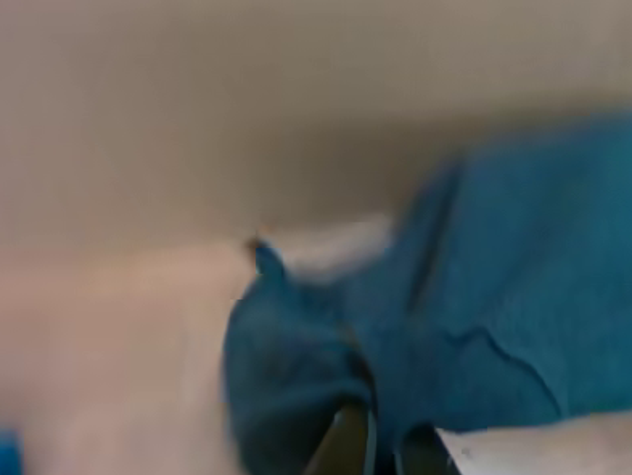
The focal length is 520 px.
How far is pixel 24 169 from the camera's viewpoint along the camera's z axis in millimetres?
451

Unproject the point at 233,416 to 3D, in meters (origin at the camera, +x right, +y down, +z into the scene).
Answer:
(-0.070, 0.157, 0.475)

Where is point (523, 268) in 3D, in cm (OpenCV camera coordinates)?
(17.3, 2.6, 41.7)

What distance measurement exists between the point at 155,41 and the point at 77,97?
0.078 m

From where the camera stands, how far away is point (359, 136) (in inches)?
17.49

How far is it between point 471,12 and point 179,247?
371 millimetres

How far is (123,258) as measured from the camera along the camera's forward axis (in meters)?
0.566

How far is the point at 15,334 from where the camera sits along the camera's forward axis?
538 millimetres

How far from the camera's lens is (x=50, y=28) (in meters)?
0.337

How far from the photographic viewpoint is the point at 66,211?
0.508m

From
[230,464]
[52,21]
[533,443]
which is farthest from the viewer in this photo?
[230,464]

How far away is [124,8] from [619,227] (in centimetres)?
40.1

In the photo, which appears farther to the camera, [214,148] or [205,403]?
[205,403]

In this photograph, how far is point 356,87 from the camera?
15.55 inches

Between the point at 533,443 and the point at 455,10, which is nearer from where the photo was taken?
the point at 455,10

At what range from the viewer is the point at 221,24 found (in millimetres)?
341

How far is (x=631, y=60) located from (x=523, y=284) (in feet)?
0.658

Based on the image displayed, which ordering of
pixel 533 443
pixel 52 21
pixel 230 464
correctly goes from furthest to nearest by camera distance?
1. pixel 230 464
2. pixel 533 443
3. pixel 52 21

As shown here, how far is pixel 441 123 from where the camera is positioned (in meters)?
0.437

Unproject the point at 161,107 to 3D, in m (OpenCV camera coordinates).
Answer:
(-0.112, -0.096, 0.401)

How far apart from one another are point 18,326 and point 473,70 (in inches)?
18.93

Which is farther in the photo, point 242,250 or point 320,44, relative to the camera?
point 242,250

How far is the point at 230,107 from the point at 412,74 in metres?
0.140
